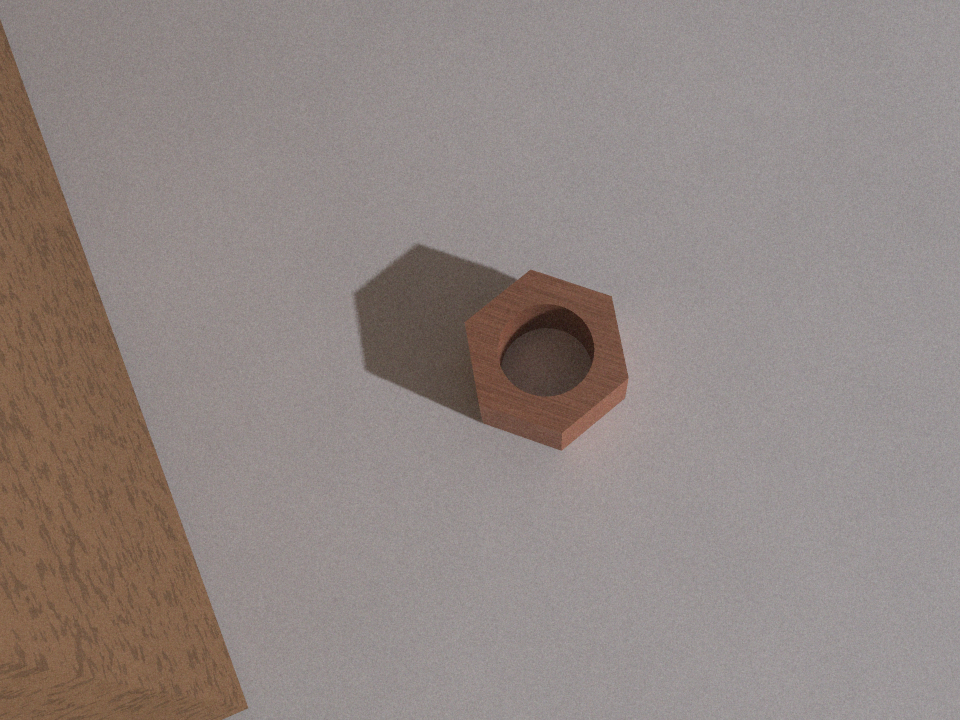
Estimate the camera's range to the nut at (558, 313). A rough figure will do. Spell it out. Thirty centimetres
Relative to the camera, is the spot at pixel (131, 369) farther off than the spot at pixel (92, 383)? Reply YES or NO. YES
Give the 3D distance separating the nut at (558, 313) and the spot at pixel (206, 298). A rough figure will do. Spell it out. Eight centimetres
What's the depth to the spot at pixel (206, 298)? A rough figure will do. Spell it out. Thirty-two centimetres
How far does the spot at pixel (18, 164) lie from the point of view of this shot? A rough figure will do. Spell it out. Twenty-nine centimetres
Range to the spot at pixel (639, 155)? A rough figure will do. Spell it out. Thirty-two centimetres
